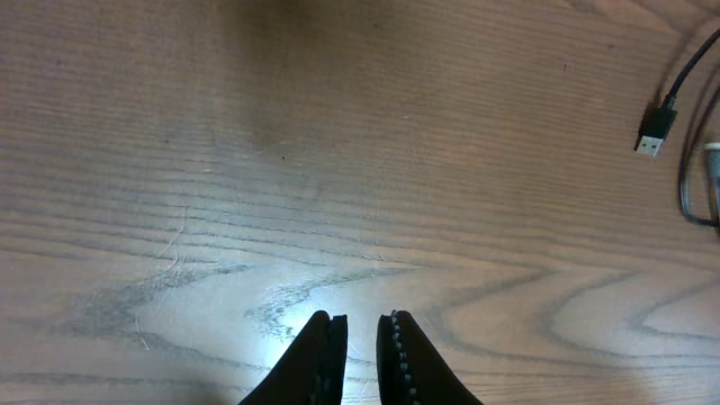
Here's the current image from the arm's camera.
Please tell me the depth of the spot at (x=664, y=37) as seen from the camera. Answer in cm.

About 25.7cm

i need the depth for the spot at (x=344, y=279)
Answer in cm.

About 23.8cm

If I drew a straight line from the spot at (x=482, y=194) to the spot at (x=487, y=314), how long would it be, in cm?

About 9.2cm

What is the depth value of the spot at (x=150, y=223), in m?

About 0.203m

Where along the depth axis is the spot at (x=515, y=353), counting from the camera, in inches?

About 11.2in

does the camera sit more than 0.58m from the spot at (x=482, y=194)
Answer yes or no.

No

